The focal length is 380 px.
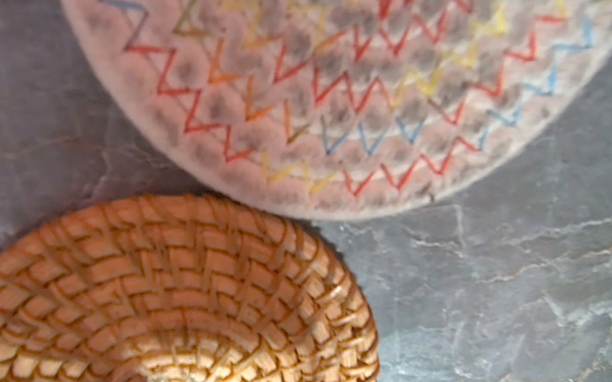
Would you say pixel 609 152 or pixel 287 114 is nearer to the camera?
pixel 287 114

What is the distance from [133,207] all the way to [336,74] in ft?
0.150

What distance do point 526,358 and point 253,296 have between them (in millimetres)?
93

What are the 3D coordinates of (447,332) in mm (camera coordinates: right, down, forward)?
(38, 37, 118)

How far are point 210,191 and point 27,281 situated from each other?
0.138 feet

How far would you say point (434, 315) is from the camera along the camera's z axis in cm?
11.3

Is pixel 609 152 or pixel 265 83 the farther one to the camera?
pixel 609 152

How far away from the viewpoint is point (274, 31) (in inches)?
2.55

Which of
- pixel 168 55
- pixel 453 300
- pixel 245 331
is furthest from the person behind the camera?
pixel 453 300

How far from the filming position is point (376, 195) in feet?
0.275

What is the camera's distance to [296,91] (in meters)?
0.070

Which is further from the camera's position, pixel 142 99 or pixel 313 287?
pixel 313 287

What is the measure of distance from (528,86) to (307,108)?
4.4 cm

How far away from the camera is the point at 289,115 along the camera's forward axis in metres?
0.071

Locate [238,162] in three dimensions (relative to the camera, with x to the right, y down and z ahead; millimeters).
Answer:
(-13, -5, 72)

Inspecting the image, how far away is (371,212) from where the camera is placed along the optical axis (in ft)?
0.278

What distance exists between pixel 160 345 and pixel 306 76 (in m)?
0.063

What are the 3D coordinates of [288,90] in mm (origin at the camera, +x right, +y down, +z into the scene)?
(-4, -17, 70)

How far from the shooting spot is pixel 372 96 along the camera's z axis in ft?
0.248

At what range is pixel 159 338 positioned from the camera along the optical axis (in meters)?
0.083

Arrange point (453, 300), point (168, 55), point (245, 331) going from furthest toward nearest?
point (453, 300) → point (245, 331) → point (168, 55)

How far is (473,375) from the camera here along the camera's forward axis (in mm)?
129

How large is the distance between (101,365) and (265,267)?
4.3 cm
